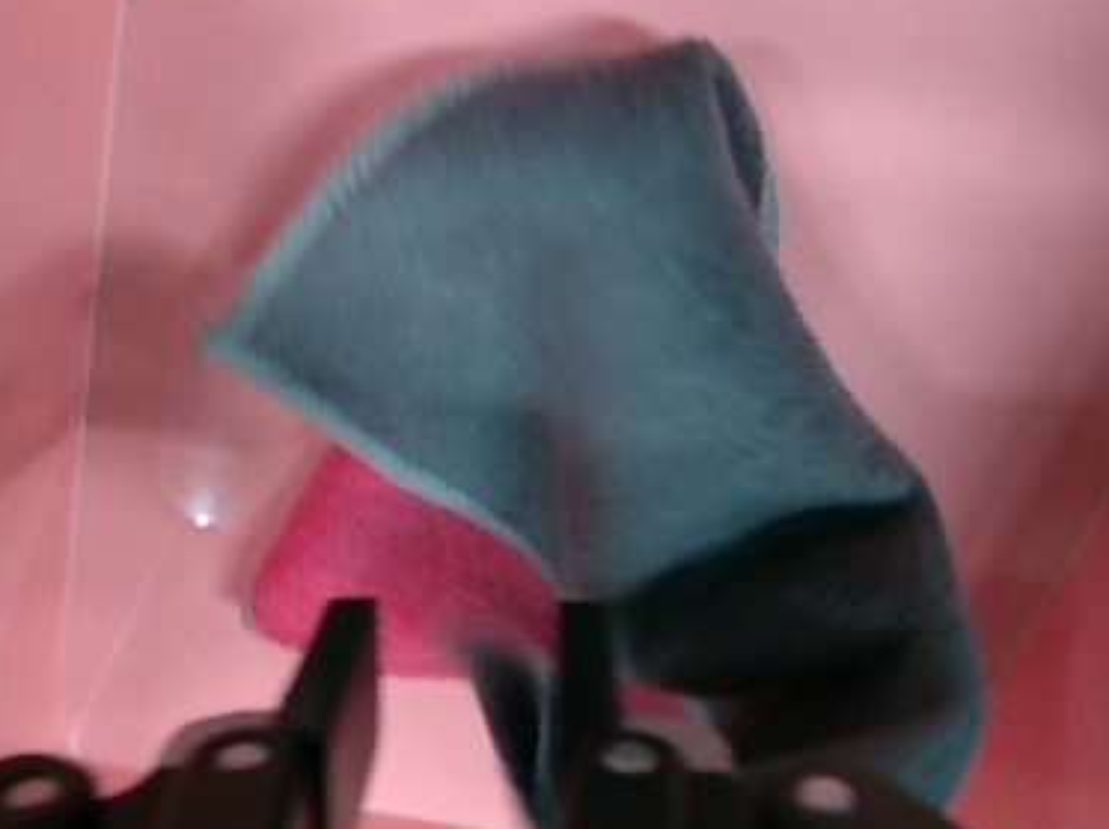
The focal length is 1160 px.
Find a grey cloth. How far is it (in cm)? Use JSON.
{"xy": [530, 307], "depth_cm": 19.1}
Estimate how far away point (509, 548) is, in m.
0.199
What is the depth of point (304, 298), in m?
0.201
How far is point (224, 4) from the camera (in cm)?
19.9
